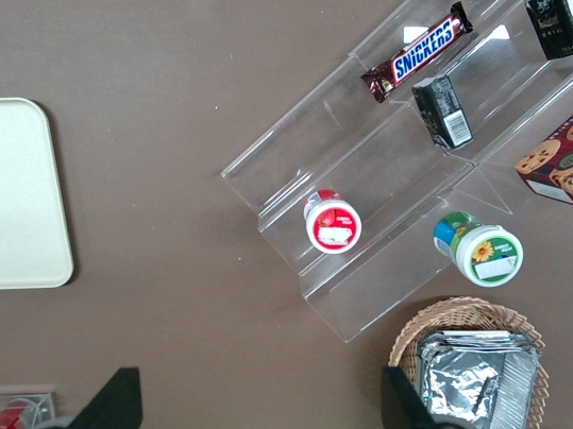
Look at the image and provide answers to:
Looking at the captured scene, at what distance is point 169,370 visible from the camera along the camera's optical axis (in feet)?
2.117

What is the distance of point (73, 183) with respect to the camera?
574 millimetres

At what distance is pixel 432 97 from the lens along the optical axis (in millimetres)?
414

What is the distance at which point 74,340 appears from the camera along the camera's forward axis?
0.635m

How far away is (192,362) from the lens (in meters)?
0.643

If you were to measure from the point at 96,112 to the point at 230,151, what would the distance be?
0.580 ft

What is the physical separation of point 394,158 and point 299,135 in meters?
0.136

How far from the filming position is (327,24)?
532mm

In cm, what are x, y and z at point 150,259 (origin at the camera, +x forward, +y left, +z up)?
(60.2, 19.4, -6.5)

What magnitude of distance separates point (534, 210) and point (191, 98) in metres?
0.499

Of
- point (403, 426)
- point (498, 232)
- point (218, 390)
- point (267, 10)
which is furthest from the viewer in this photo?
point (218, 390)

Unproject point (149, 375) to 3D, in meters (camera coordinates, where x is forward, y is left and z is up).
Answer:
(0.645, 0.210, -0.248)

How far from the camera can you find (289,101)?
553mm

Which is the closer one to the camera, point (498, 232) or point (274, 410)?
point (498, 232)

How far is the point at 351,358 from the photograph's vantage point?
25.53 inches

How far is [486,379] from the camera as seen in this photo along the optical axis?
59.5cm

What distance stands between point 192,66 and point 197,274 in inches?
11.15

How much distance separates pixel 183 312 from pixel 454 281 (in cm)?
40.8

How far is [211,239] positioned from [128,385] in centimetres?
47.0

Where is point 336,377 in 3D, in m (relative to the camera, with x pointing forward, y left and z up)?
(0.655, -0.078, -0.256)

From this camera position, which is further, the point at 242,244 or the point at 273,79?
the point at 242,244

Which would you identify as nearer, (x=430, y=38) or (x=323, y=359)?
(x=430, y=38)

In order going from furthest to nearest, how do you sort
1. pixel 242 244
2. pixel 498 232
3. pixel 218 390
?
pixel 218 390 → pixel 242 244 → pixel 498 232
